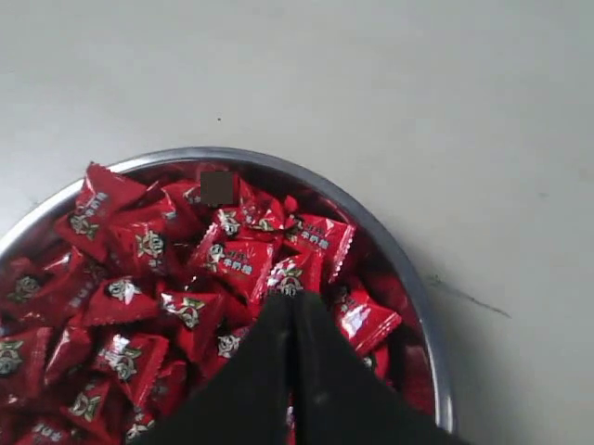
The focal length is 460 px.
1. Give me the depth of the spot at pixel [473, 365].
About 219 mm from the camera.
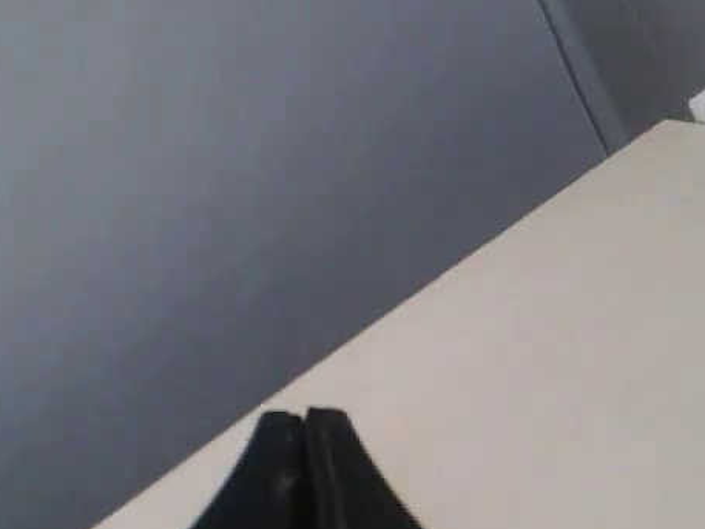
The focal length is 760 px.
2. Give me the depth of the spot at pixel [414, 463].
About 501 mm from the camera.
